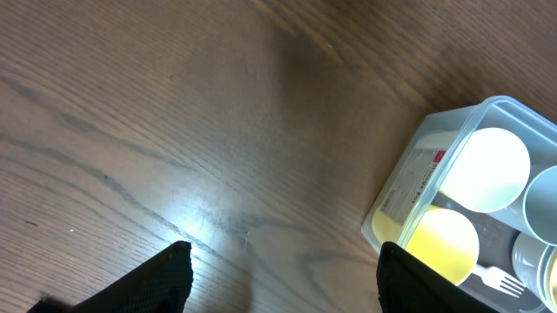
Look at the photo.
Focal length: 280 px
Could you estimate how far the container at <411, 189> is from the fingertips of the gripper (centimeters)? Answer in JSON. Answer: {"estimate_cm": 21.1}
